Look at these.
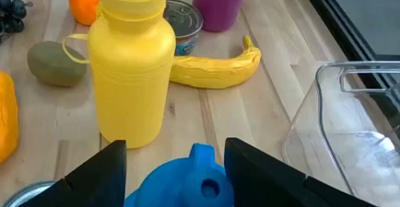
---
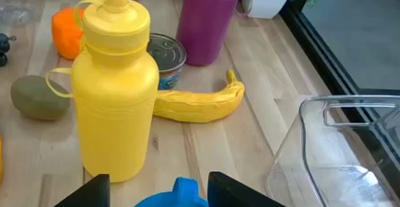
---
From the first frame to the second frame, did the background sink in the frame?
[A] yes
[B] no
A
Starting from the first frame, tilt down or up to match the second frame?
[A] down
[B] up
B
